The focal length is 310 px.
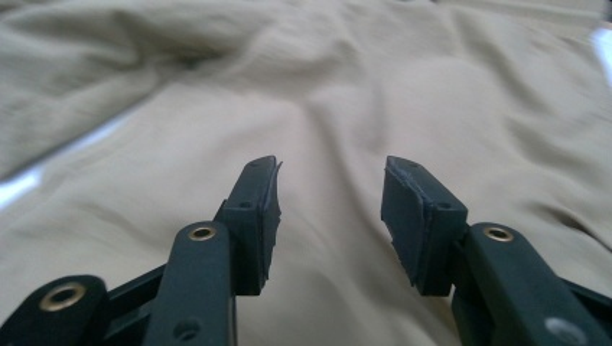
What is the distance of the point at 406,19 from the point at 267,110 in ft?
0.518

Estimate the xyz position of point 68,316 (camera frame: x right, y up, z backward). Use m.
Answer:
(-0.039, -0.024, -0.051)

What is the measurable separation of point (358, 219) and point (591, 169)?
133 millimetres

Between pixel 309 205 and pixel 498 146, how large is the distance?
0.123m

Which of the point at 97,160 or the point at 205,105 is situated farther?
the point at 205,105

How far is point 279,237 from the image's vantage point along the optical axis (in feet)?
0.467

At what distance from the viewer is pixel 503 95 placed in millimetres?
218

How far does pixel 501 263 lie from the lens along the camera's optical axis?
60 mm

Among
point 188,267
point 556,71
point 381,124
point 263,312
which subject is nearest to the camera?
point 188,267

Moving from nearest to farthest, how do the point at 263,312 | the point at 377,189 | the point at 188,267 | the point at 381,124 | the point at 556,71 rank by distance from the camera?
the point at 188,267 < the point at 263,312 < the point at 377,189 < the point at 381,124 < the point at 556,71

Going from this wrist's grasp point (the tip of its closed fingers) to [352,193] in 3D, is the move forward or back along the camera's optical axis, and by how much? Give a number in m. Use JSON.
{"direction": "forward", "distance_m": 0.037}

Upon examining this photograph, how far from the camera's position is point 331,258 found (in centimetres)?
13.9

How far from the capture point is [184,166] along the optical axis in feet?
0.520

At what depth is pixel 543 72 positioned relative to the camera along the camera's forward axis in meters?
0.228

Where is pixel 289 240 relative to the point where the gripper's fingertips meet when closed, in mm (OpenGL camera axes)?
(-16, -24, -29)

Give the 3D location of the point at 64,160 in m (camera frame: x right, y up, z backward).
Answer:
(-0.134, 0.007, -0.173)

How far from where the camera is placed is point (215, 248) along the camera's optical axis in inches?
2.57

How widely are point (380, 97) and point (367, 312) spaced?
0.142 m

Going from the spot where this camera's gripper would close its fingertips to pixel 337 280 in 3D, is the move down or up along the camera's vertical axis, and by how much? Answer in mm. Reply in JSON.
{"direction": "down", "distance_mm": 39}

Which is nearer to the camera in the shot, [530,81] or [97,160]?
[97,160]

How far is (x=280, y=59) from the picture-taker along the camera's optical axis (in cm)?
23.1

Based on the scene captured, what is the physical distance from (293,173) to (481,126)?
0.409 feet

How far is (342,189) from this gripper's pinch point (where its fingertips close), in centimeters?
4.9

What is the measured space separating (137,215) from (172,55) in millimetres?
141

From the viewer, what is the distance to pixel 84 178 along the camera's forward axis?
0.509ft

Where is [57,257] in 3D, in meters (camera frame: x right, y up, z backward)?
(-0.114, -0.039, -0.143)

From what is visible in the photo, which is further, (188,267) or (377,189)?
(377,189)
